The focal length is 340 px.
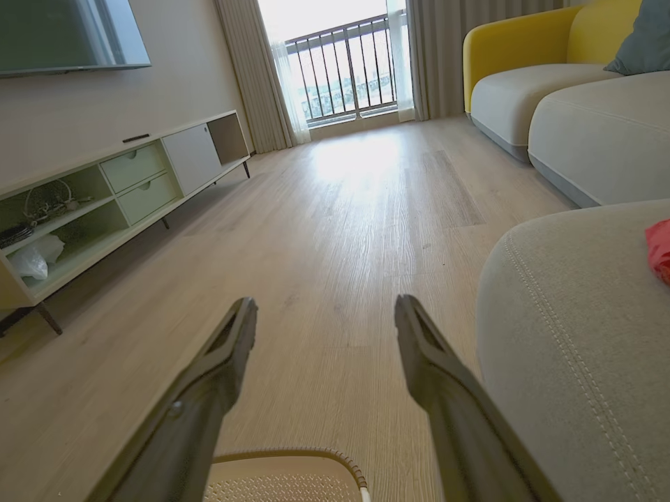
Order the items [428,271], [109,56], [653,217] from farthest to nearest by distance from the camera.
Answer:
1. [109,56]
2. [428,271]
3. [653,217]

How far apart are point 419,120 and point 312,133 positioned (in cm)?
106.5

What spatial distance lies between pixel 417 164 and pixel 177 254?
4.522ft

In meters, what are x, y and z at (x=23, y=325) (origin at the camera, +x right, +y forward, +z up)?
(-1.246, 1.317, -0.298)

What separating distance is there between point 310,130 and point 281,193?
67.05 inches

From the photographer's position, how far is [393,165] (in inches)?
82.56

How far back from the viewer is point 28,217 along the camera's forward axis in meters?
1.222

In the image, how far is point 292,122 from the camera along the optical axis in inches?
134.38

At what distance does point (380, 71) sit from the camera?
3294mm

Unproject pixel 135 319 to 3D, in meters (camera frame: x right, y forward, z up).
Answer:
(-0.677, 1.156, -0.235)

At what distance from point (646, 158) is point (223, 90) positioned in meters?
3.123

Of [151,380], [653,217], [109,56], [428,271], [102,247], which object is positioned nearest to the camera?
[653,217]

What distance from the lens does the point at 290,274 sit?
120.5 cm

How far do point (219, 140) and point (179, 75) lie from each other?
2.184ft

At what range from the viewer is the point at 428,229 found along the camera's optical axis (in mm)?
1277

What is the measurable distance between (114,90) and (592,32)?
8.680ft

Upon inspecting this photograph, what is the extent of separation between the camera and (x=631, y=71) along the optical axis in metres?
1.313

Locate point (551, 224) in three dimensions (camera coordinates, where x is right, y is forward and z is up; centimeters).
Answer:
(28.2, 46.3, 3.5)

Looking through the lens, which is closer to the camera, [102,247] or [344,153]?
[102,247]

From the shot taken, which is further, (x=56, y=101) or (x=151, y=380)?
(x=56, y=101)

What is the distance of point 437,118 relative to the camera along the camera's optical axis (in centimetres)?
321.1

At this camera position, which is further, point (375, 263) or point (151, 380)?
point (375, 263)

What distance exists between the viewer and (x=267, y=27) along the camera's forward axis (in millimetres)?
3072
